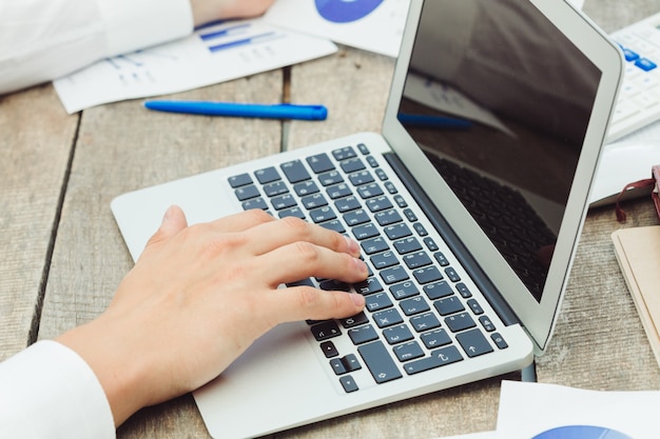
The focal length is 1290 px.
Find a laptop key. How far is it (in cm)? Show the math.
Location: (433, 360)
Opposite edges: (405, 370), (459, 352)
Span in the image = sqrt((459 - 405)**2 + (370 - 352)**2) = 57 px
Actual span ~ 3.3 cm
Distance = focal length * actual span / span in the image = 1290 * 3.3 / 57 = 74.7 cm
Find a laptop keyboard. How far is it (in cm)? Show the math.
Location: (395, 263)
Opposite edges: (296, 160), (446, 364)
Span in the image = sqrt((446 - 296)**2 + (364 - 160)**2) = 253 px
Actual span ~ 15.9 cm
Distance = focal length * actual span / span in the image = 1290 * 15.9 / 253 = 81.1 cm
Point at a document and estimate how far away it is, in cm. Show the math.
Location: (190, 62)
Opposite edges: (57, 92), (329, 41)
Span in the image = sqrt((329 - 57)**2 + (92 - 41)**2) = 277 px
Actual span ~ 21.9 cm
Distance = focal length * actual span / span in the image = 1290 * 21.9 / 277 = 102.0 cm
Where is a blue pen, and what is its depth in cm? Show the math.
Location: (241, 110)
Opposite edges: (144, 105), (326, 114)
Span in the image = sqrt((326 - 144)**2 + (114 - 105)**2) = 182 px
Actual span ~ 13.6 cm
Distance = focal length * actual span / span in the image = 1290 * 13.6 / 182 = 96.4 cm
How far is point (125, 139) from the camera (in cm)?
95.3
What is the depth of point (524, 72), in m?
0.779
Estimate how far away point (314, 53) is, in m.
1.034
